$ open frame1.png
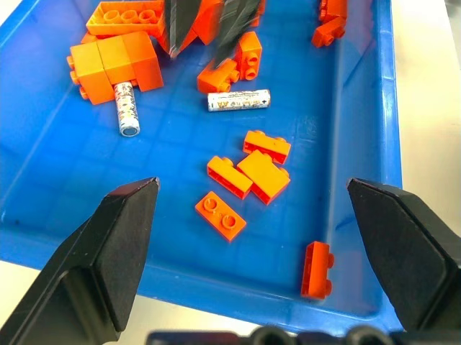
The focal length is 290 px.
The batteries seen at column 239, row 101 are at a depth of 204 millimeters.
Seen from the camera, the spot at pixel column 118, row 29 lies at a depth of 208 millimeters.
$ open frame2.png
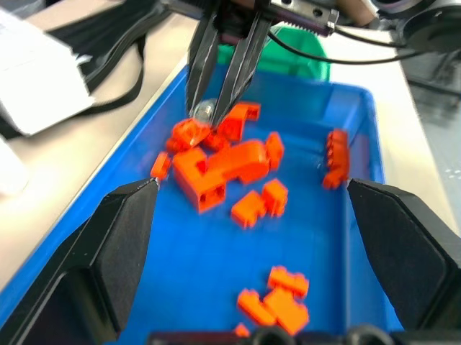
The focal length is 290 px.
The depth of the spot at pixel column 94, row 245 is 61 millimeters.
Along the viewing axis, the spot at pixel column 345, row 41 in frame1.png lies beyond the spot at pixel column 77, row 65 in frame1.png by 47 millimeters.
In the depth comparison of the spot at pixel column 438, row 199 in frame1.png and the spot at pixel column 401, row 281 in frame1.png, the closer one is the spot at pixel column 401, row 281 in frame1.png.
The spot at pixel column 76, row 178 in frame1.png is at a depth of 183 millimeters.
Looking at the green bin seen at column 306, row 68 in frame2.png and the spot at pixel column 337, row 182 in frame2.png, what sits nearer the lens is the spot at pixel column 337, row 182 in frame2.png.
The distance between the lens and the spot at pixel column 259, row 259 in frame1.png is 166 millimeters.
